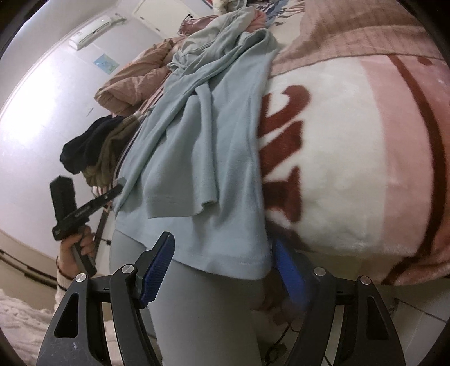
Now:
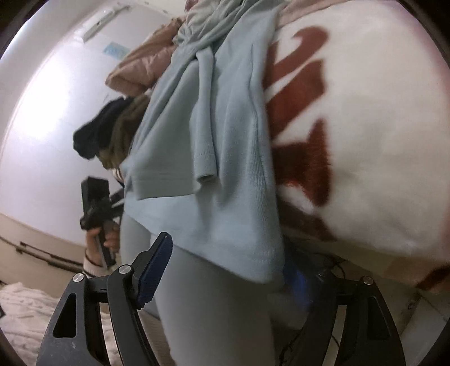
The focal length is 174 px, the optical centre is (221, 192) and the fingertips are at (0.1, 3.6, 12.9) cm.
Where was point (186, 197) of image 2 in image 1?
[183, 218]
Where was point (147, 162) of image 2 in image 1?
[157, 187]
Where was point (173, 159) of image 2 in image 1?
[177, 186]
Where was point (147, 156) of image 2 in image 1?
[157, 182]
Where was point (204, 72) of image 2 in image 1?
[205, 112]
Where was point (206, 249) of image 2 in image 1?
[201, 261]
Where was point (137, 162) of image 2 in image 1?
[148, 187]
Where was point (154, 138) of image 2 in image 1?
[162, 167]
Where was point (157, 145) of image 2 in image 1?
[164, 173]
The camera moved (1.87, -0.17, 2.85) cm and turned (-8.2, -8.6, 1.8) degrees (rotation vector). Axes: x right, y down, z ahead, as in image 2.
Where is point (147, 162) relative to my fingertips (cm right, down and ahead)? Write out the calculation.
Same point in image 1: (157, 187)
Lens distortion: too large to triangulate
Depth ≈ 11.6 cm
Right of the camera ≈ -5.4 cm
Down from the camera ≈ -2.2 cm
Offset = (right, down, depth) − fingertips = (-5.4, -2.2, 11.6) − (0.1, 3.6, 12.9) = (-5.5, -5.8, -1.3) cm
Between the fingers? no
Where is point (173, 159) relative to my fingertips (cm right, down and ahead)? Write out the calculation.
Same point in image 1: (177, 186)
Lens distortion: small
With the camera's turn undone = (177, 186) rotated by (8.2, 8.6, -1.8) degrees = (203, 162)
Shift in x = 203 − 173 = 30 px
Pixels from centre = 203 − 221 = -18 px
Depth = (focal length × move right − pixels from centre × move ahead) ÷ shift = (174 × 1.87 − (-18) × 2.85) ÷ 30 = (325.38 − (-51.3)) ÷ 30 = 376.68 ÷ 30 = 12.6 cm
Right of the camera ≈ -3.6 cm
Down from the camera ≈ -2.4 cm
Offset = (right, down, depth) − fingertips = (-3.6, -2.4, 12.6) − (0.1, 3.6, 12.9) = (-3.7, -6.0, -0.3) cm
Between the fingers? no
